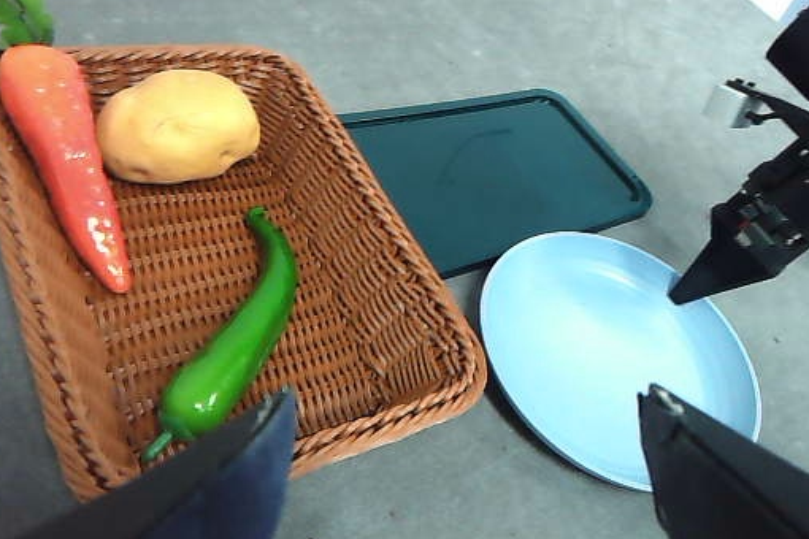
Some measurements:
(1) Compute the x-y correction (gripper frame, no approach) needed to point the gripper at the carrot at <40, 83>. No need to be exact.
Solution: Left 23cm; up 3cm.
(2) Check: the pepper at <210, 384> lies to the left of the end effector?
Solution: Yes.
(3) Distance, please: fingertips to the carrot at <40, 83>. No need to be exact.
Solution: 37cm.
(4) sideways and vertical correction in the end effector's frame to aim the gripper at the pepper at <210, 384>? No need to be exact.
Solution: Left 12cm; down 10cm.
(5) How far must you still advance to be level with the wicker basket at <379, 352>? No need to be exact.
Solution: 26cm.
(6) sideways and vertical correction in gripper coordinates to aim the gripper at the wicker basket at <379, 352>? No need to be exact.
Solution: Left 5cm; down 12cm.
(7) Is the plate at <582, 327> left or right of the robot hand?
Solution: Right.
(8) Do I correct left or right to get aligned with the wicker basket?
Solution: Left.
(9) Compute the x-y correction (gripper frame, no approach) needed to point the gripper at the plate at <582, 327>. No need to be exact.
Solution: Right 8cm; down 15cm.
